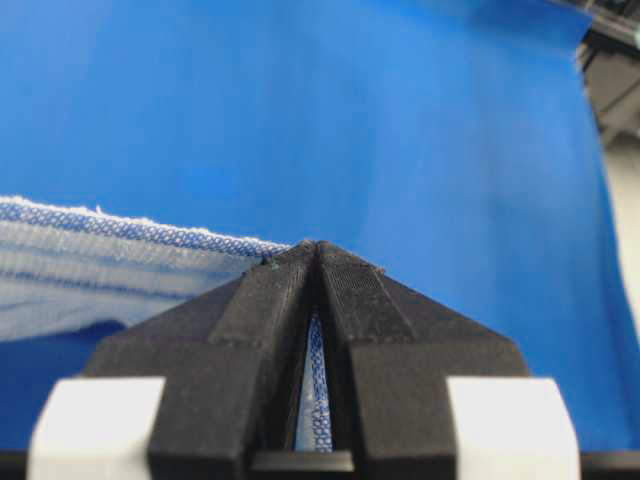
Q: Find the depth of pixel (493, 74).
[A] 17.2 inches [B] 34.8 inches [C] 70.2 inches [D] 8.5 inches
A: [A] 17.2 inches
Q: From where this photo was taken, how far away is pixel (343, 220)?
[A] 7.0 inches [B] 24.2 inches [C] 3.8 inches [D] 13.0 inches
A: [D] 13.0 inches
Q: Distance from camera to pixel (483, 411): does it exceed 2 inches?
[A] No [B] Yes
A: [B] Yes
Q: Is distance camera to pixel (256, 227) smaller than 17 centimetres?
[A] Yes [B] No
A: [B] No
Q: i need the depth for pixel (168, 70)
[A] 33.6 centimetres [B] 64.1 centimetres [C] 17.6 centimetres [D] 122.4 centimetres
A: [A] 33.6 centimetres
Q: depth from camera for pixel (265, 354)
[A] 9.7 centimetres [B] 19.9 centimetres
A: [A] 9.7 centimetres
